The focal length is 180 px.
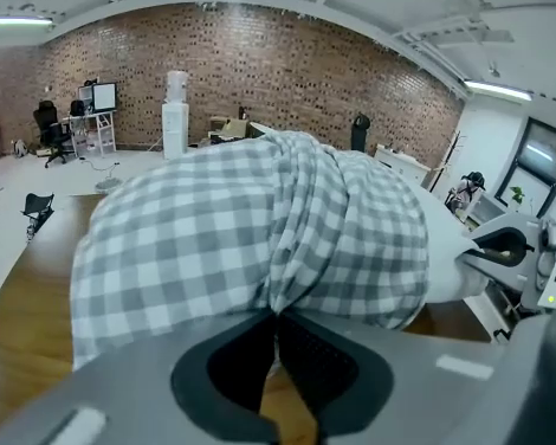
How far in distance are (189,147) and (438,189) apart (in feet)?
19.178

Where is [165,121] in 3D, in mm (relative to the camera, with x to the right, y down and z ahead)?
(-1697, -1527, 2240)

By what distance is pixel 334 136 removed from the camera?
3.139m

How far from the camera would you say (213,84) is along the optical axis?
7.898 feet

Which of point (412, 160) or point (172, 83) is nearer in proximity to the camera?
point (172, 83)

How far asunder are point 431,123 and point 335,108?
100.95 inches

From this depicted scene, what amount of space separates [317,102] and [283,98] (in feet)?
1.989

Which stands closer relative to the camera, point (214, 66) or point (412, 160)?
point (214, 66)

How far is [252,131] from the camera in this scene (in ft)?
8.162

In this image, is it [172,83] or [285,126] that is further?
[285,126]

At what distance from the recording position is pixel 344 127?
3053 mm

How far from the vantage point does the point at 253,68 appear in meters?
2.341

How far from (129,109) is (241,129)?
2189 millimetres

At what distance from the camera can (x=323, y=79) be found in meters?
2.547

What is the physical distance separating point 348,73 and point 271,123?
165.6cm

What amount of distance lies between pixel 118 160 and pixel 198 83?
1793 mm

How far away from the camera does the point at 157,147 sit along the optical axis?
2.798m

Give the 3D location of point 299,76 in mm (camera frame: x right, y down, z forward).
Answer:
(357, -2422, 2486)

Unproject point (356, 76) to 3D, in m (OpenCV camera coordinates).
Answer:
(1.390, -2.608, 2.523)

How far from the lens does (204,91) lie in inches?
96.43

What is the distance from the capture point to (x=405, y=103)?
284.0 centimetres
